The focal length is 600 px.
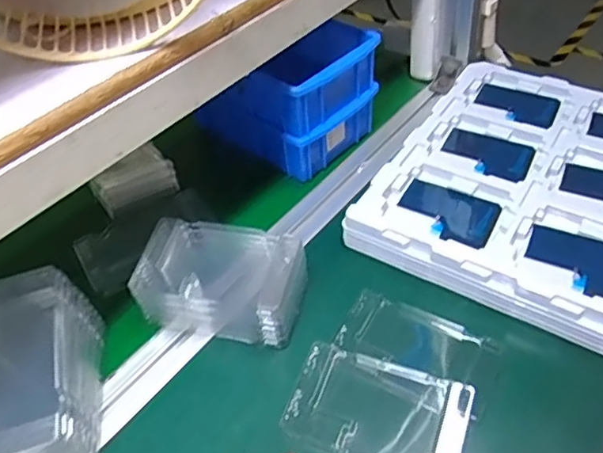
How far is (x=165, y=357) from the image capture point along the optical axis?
1.651 feet

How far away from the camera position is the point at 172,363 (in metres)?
0.500

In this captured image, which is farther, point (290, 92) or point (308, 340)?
point (290, 92)

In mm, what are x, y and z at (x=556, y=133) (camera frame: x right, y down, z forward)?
(268, -97, 609)

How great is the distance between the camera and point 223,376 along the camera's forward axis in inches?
19.10

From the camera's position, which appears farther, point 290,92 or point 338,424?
point 290,92

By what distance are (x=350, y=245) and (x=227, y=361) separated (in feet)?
0.507

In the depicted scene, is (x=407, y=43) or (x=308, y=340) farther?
(x=407, y=43)

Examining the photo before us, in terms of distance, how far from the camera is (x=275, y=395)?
46.7 centimetres

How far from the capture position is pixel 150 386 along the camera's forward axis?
0.488 m

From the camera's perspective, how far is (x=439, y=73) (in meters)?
0.745

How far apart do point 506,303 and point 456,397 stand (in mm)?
103

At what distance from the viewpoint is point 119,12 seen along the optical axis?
0.414m

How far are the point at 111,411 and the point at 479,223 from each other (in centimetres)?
34.0

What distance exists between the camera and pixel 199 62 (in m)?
0.444

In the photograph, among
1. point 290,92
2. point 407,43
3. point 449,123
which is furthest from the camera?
point 407,43

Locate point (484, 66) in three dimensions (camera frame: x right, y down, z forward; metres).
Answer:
(0.221, -0.193, 0.699)

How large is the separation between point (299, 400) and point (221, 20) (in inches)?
11.17

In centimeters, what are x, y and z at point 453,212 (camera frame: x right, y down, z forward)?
(13.9, -1.3, 54.2)

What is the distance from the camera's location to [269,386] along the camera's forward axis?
47.3 centimetres

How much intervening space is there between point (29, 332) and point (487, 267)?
1.193ft

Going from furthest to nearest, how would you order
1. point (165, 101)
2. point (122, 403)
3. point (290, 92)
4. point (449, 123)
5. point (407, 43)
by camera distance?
1. point (407, 43)
2. point (449, 123)
3. point (290, 92)
4. point (122, 403)
5. point (165, 101)

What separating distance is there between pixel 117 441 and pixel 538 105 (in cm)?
54.5
